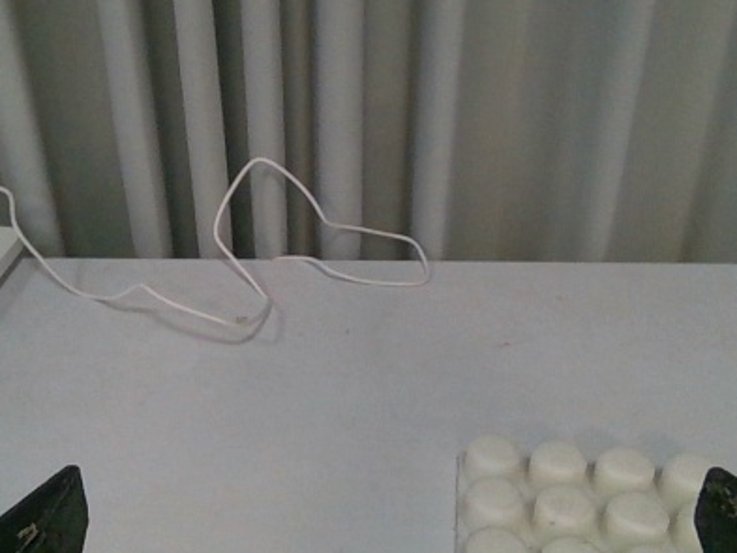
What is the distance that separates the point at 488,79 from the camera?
586 mm

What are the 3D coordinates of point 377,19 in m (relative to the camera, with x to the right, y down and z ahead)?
(0.006, -0.189, 0.564)

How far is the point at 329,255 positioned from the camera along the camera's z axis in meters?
0.61

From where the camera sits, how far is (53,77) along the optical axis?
0.59 metres

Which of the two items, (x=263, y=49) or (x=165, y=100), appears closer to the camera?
(x=263, y=49)

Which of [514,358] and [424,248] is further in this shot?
[424,248]

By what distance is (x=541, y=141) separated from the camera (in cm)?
62.0

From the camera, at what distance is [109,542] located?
33.8 centimetres

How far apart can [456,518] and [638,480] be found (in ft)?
0.29

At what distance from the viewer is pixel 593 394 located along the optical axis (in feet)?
1.49

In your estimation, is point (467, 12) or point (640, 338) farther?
point (467, 12)

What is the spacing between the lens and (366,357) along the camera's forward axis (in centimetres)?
48.4

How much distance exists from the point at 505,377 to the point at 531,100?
0.25 meters

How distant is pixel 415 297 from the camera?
21.77 inches

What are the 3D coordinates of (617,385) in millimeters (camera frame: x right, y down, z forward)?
(152, 67, 464)

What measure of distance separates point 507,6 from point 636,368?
277mm

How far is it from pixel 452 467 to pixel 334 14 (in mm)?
328
